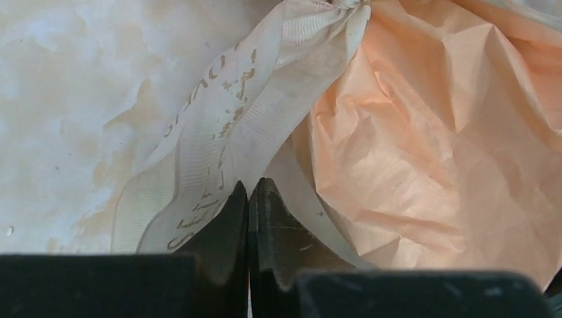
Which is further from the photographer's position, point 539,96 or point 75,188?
point 75,188

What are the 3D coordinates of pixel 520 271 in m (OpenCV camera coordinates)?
(0.080, 0.037, 0.143)

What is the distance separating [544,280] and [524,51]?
0.078 meters

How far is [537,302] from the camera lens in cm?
3.4

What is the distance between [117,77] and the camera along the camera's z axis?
17.4 cm

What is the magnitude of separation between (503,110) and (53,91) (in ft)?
0.592

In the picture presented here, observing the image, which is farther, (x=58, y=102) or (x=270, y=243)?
(x=58, y=102)

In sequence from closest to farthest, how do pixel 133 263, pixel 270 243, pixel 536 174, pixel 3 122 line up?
pixel 133 263 → pixel 270 243 → pixel 536 174 → pixel 3 122

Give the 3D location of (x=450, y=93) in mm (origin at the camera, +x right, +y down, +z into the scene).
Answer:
(59, -23, 144)

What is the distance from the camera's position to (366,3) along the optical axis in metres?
0.138

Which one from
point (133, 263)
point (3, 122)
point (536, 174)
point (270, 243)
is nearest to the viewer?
point (133, 263)

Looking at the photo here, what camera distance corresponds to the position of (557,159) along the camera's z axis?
0.140 metres

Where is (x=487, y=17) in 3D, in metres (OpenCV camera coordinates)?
(0.071, -0.049, 0.141)

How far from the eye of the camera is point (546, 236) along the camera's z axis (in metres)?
0.140

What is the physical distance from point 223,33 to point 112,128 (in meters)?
0.064

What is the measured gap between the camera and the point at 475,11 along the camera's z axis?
14.2cm

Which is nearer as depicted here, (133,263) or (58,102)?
(133,263)

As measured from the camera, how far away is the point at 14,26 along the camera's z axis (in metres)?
0.171

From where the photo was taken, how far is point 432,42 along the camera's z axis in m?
0.141

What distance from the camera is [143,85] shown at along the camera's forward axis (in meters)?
0.175

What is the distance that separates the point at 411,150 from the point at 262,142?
5.4 centimetres

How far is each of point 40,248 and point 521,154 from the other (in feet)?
0.640

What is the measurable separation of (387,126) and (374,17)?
3.9 centimetres
